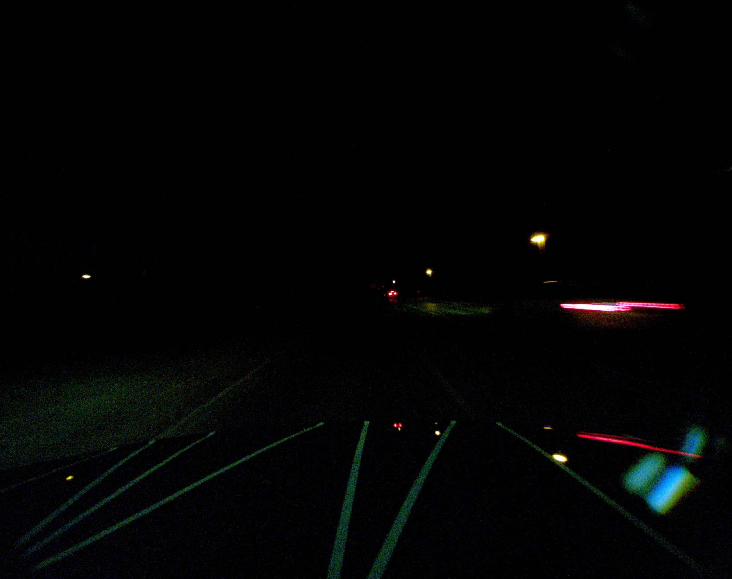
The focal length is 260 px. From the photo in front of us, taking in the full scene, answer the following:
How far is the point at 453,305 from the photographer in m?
23.4

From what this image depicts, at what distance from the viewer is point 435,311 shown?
728 inches

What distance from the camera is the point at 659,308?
189 inches

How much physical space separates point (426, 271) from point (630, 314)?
45450 millimetres

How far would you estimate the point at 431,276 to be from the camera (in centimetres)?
4074

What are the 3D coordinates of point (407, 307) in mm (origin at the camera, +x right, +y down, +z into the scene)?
(3749, 1384, 23750)

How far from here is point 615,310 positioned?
17.2 ft

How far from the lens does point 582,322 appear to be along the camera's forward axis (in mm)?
5887

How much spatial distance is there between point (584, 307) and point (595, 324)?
19.8 inches

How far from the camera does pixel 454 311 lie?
17.9 meters

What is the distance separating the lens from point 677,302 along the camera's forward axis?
485 cm

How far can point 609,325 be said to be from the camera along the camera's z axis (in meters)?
5.23

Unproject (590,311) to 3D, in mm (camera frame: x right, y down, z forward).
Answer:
(4957, 435, 5715)

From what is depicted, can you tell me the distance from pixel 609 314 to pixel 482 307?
48.1 ft

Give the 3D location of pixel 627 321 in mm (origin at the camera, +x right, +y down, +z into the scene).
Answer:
(5071, 566, 5005)
